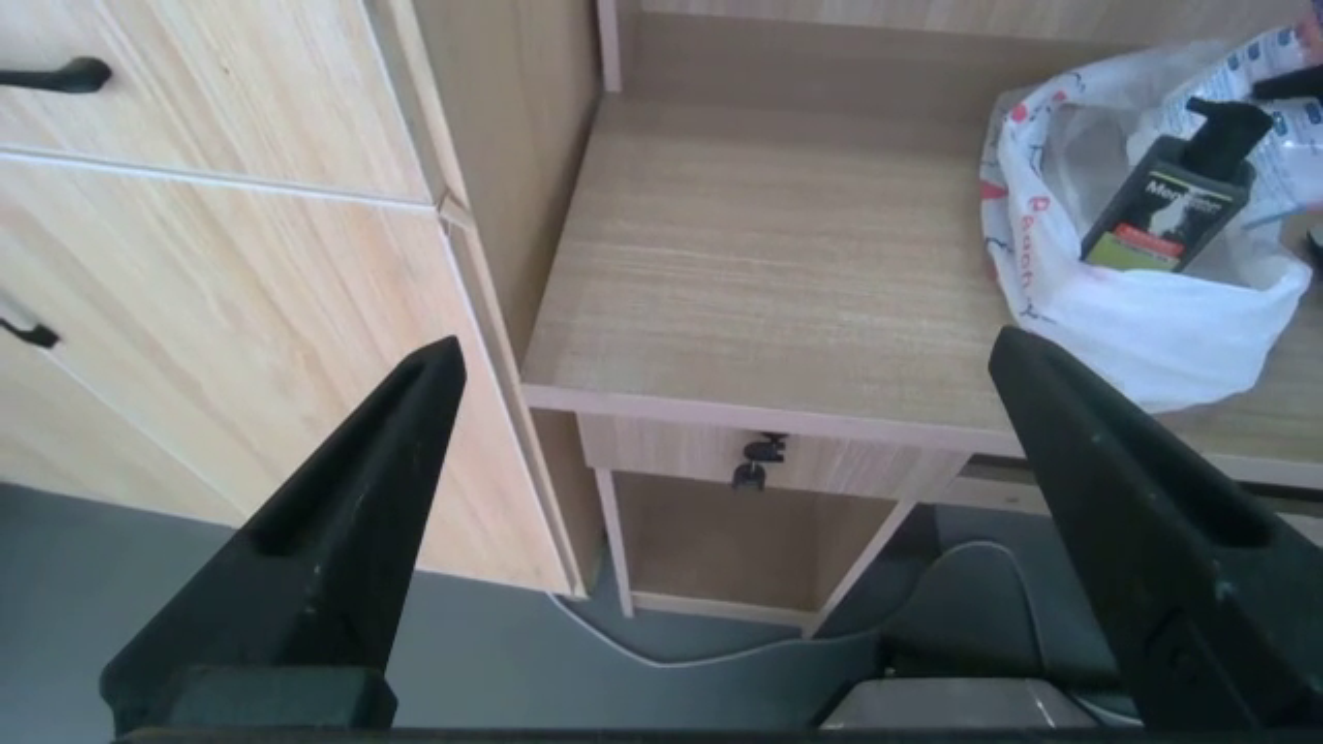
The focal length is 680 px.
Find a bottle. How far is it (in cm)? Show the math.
Position in the image: (1183, 195)
Endpoints: (1141, 162), (1225, 223)
Apparent size = √((1225 - 1141)² + (223 - 162)²) = 104 px
Actual size ≈ 6.6 cm
Distance from the camera = focal length · actual size / apparent size = 680 · 6.6 / 104 = 43.2 cm
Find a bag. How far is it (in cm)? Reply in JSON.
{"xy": [1173, 331], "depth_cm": 39.8}
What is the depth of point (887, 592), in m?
1.094
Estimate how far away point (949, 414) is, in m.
0.445
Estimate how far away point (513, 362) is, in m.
0.524
